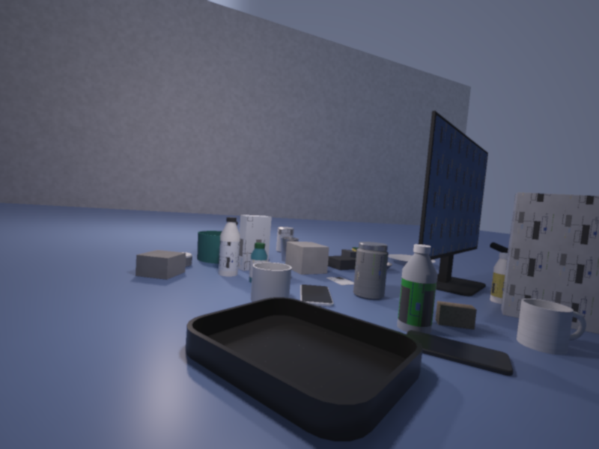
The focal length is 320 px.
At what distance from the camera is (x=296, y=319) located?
0.615 meters

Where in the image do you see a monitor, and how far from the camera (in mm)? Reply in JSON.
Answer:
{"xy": [452, 201], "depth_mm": 947}

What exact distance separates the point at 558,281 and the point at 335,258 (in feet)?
2.065

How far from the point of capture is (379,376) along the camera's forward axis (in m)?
0.432

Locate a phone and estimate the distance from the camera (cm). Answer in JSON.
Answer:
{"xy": [316, 295], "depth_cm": 77.3}

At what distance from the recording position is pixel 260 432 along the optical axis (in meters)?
0.315

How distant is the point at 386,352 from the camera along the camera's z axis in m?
0.506

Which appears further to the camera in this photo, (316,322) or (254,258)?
(254,258)

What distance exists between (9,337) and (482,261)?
1.794 m

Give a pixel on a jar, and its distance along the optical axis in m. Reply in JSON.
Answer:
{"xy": [371, 270], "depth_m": 0.787}

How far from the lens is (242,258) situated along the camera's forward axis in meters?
1.012

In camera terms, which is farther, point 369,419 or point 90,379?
point 90,379

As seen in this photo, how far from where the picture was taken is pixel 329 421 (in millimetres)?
310

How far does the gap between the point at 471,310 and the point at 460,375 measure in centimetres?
22.2

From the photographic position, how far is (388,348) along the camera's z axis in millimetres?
507

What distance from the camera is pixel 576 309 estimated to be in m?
0.693

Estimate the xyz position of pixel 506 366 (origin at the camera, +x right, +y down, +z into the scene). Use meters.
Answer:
(0.307, 0.211, 0.478)

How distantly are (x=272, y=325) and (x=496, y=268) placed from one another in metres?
0.650

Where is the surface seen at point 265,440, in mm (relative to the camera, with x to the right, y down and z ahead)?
(-32, 204, 304)

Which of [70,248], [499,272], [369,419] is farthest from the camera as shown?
[70,248]

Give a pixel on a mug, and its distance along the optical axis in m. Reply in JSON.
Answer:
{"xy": [270, 280], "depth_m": 0.688}
